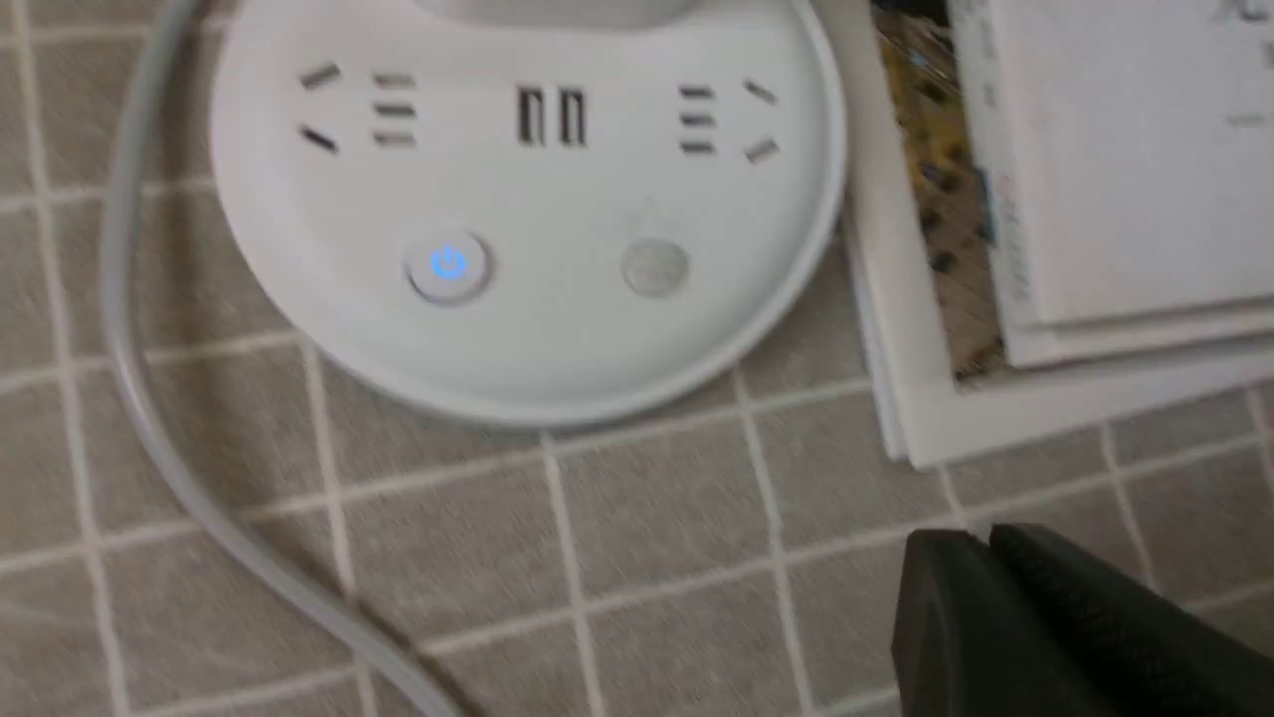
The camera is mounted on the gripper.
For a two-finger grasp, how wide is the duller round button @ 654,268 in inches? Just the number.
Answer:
0.5
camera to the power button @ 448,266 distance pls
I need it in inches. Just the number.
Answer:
7.0
